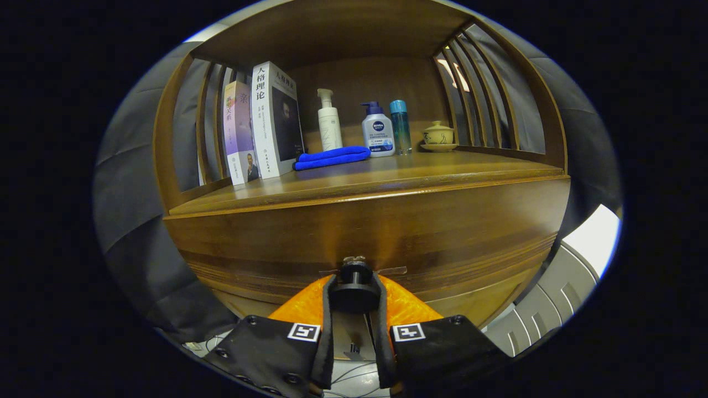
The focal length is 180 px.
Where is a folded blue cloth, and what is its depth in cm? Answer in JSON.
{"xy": [332, 157], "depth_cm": 30.6}
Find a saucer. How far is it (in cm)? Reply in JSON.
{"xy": [439, 147], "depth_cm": 34.9}
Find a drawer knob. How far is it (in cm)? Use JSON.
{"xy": [354, 288], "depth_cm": 10.8}
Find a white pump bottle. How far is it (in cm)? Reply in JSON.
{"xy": [328, 120], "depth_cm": 33.0}
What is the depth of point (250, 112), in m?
0.260
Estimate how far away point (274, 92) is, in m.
0.237
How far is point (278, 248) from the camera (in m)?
0.143
